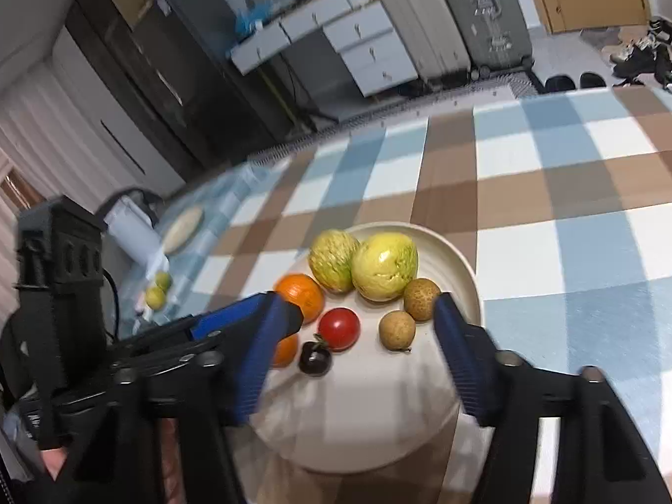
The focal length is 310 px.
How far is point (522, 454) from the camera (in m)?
0.043
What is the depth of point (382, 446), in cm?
15.9
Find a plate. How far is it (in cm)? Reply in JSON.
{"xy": [378, 403], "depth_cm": 18.6}
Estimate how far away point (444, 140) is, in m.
0.364
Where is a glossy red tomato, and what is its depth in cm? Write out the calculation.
Position in the image: (340, 325)
Endpoints: (326, 311), (353, 344)
Apparent size = √((353 - 326)² + (344 - 311)²) = 43 px
Real size ≈ 3.3 cm
Distance = focal length × real size / apparent size = 310 × 3.3 / 43 = 23.8 cm
